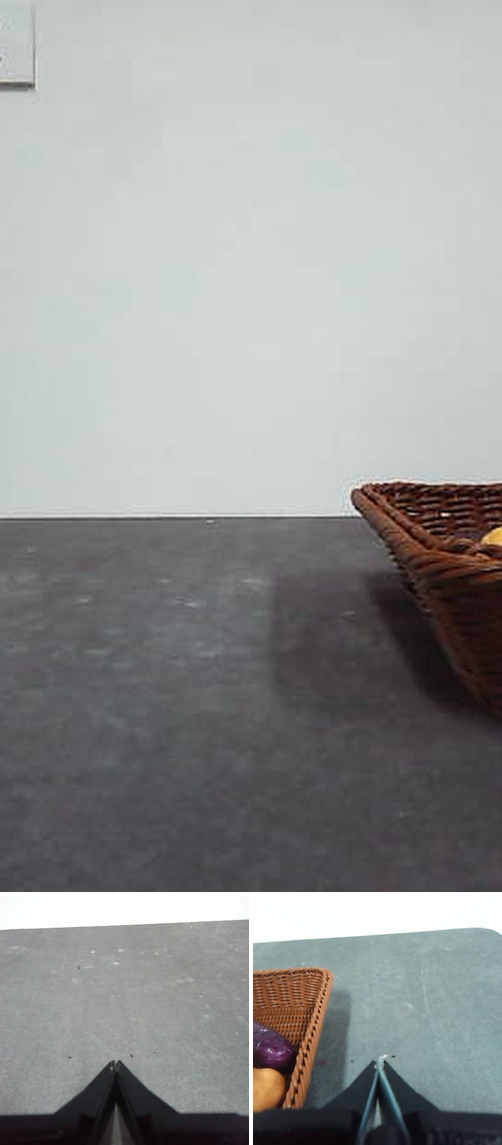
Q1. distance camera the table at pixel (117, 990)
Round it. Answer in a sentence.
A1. Measured from the camera, the table at pixel (117, 990) is 40 centimeters away.

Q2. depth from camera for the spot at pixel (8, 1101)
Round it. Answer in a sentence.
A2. The range from the camera to the spot at pixel (8, 1101) is 23 centimeters.

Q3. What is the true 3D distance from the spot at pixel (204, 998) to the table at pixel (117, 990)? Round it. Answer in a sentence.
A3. A straight line from the spot at pixel (204, 998) to the table at pixel (117, 990) would be 14 centimeters long.

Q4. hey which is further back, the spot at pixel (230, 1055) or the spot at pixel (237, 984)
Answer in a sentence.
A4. Given the spot at pixel (230, 1055) and the spot at pixel (237, 984), the farther one from the lens is the spot at pixel (237, 984).

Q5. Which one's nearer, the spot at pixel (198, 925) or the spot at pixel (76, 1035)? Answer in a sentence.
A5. Comparing the spot at pixel (198, 925) and the spot at pixel (76, 1035), the smaller distance from the camera belongs to the spot at pixel (76, 1035).

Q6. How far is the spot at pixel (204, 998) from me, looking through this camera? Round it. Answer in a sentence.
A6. Relative to the camera, the spot at pixel (204, 998) sits at a depth of 38 centimeters.

